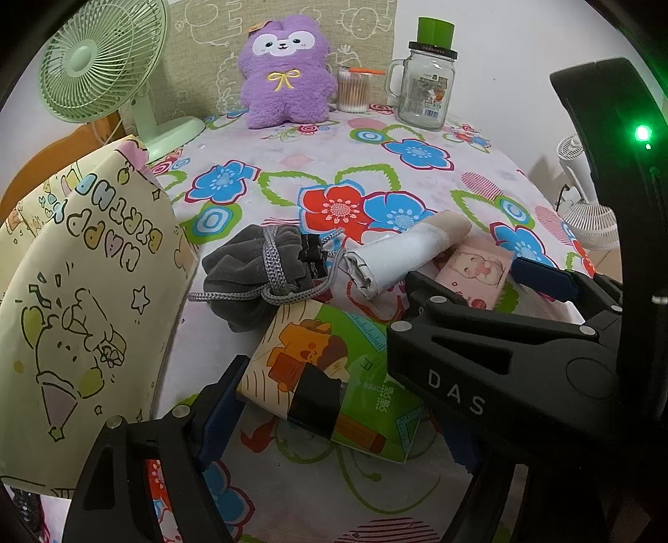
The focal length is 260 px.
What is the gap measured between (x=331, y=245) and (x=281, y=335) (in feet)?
0.265

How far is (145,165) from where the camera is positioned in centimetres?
8.5

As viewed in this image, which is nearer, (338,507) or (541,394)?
(541,394)

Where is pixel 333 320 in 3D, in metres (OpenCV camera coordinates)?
(-0.001, 0.012, 0.105)

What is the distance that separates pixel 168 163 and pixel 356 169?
0.252m

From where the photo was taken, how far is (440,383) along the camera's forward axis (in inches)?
2.53

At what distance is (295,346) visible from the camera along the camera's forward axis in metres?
0.099

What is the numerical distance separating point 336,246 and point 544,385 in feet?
0.459

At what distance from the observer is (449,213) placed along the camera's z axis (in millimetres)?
160

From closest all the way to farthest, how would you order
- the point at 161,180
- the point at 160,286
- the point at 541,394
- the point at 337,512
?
1. the point at 541,394
2. the point at 337,512
3. the point at 160,286
4. the point at 161,180

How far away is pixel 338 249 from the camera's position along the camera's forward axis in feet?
0.515

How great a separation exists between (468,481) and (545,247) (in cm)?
21.0

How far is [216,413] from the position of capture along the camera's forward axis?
72 millimetres

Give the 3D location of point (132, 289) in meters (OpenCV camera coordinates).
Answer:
(-0.092, -0.001, 0.089)

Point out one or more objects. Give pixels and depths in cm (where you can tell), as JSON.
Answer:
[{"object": "cotton swab jar", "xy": [353, 90], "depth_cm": 31.2}, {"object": "green fan", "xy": [99, 58]}, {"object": "flowered tablecloth", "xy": [292, 166], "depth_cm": 22.7}, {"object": "green lid", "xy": [436, 33]}]

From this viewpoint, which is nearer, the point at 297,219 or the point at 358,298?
the point at 358,298

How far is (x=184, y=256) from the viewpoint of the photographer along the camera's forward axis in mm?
136

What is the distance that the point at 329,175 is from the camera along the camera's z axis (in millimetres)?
217
